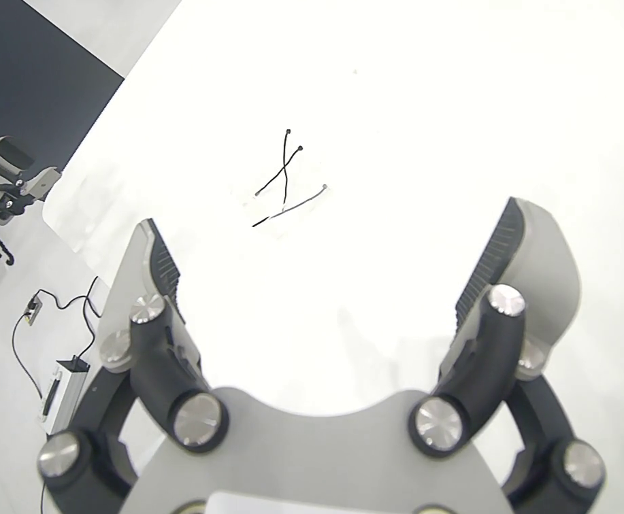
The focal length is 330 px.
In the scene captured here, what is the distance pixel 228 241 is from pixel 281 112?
7.65 inches

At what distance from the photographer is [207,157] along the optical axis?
470 millimetres

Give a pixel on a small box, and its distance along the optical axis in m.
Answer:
(62, 378), 1.455 m

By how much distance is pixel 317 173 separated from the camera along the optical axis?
0.387 m

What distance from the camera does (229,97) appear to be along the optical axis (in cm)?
48.7

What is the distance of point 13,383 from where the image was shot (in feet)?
5.638

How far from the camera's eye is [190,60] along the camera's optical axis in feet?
1.828

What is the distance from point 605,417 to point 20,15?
6.313 feet

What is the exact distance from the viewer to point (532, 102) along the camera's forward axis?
305 mm

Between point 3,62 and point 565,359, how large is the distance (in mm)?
1868

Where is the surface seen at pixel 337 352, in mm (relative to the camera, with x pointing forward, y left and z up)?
(330, -28, -90)

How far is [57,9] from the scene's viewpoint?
3.092 meters

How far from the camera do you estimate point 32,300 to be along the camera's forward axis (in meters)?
1.816

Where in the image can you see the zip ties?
(285, 174)

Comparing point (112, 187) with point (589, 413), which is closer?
point (589, 413)

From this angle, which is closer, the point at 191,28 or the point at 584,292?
the point at 584,292

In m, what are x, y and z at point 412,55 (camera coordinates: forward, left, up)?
(0.372, -0.130, 0.251)

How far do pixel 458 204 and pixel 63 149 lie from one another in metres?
1.795

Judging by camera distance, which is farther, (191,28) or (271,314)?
(191,28)
